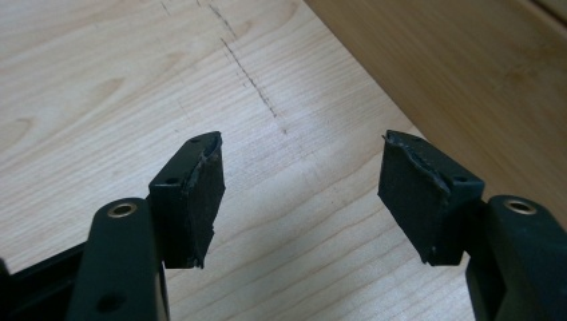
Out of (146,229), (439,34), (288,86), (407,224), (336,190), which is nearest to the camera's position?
(146,229)

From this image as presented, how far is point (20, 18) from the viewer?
177 mm

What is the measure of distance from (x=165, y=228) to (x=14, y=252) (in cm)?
9.8

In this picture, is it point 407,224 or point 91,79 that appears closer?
point 407,224

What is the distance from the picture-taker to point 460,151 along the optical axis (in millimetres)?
131

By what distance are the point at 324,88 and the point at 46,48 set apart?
163mm

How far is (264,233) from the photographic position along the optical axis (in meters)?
0.127

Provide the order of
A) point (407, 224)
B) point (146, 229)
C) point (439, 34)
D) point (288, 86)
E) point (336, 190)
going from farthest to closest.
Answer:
point (288, 86) → point (336, 190) → point (439, 34) → point (407, 224) → point (146, 229)

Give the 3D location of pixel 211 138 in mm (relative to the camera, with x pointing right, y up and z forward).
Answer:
(-25, 8, 103)

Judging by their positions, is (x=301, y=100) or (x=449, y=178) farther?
(x=301, y=100)

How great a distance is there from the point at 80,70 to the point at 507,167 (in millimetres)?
215

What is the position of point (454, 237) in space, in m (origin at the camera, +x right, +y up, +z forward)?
(0.046, -0.021, 0.077)

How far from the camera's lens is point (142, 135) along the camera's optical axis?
14.6 cm

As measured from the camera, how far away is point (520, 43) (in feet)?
0.292

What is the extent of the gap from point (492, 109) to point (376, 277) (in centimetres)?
8.0

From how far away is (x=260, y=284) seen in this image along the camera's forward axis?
11.9 cm

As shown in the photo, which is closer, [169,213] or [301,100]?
[169,213]

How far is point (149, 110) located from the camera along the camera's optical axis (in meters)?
0.151

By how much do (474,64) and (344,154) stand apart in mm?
63

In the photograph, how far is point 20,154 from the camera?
14.1 cm

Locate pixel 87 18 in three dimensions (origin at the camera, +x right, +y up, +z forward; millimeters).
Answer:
(-121, 88, 178)

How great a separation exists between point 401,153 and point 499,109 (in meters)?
0.047

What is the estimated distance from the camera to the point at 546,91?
3.53 inches
